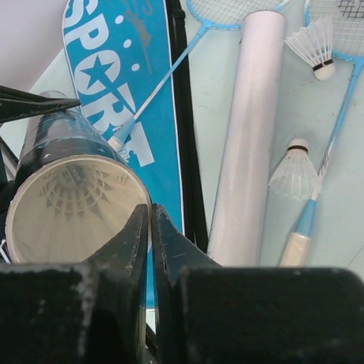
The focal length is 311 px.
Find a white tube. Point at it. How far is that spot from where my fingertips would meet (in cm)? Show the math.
Where the fingertips would meet: at (149, 211), depth ~ 14.9 cm
White tube: at (247, 127), depth ~ 41.4 cm
Forward = object depth - fingertip depth = 41.4 - 14.9 = 26.5 cm
Right of the fingertips ~ 13.0 cm
Down from the fingertips ~ -8.2 cm
Distance = sqrt(forward**2 + right**2 + down**2) = sqrt(26.5**2 + 13.0**2 + (-8.2)**2) = 30.6 cm
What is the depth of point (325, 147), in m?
0.416
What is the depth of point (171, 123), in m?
0.512
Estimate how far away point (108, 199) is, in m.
0.157
